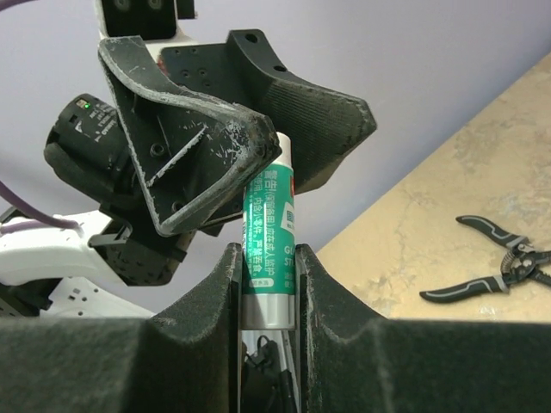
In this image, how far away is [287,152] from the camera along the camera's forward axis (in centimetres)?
14.7

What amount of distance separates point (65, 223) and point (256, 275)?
301 millimetres

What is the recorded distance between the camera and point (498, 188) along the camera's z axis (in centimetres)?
51.0

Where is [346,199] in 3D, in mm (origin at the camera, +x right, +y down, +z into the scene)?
(141, -14, 746)

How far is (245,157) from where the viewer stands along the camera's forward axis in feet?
0.401

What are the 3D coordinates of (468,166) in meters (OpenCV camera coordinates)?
(0.301, -0.062, 0.582)

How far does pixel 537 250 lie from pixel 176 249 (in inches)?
15.18

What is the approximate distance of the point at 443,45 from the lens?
2.106 ft

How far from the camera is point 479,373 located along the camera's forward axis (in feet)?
0.101

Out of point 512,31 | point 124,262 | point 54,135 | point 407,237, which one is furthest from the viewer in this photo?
point 512,31

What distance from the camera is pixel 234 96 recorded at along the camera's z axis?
204 millimetres

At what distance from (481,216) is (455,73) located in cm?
30.3

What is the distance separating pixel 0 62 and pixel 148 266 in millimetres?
520

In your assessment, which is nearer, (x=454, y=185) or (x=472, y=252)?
(x=472, y=252)

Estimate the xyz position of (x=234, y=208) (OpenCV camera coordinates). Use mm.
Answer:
(-20, 1, 184)

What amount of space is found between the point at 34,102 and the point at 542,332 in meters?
0.752

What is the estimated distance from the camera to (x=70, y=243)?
34.1 cm

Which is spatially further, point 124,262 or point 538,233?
point 538,233

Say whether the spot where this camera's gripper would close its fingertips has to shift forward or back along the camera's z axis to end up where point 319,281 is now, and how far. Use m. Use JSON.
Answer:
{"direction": "back", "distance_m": 0.044}

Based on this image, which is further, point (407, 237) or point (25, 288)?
point (407, 237)

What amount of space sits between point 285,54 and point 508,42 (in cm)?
39.2

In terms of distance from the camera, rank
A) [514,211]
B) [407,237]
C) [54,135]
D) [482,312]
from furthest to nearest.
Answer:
[407,237], [514,211], [482,312], [54,135]

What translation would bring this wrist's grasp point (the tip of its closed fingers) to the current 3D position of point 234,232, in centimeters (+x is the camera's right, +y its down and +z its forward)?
(-8.1, 2.5, 61.3)

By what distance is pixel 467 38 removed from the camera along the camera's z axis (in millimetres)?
641

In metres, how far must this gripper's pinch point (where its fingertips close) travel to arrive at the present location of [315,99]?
0.075

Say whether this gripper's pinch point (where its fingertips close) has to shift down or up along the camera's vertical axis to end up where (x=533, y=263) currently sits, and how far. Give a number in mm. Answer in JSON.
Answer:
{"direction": "down", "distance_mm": 33}

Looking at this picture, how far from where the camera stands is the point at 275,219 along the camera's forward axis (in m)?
0.133
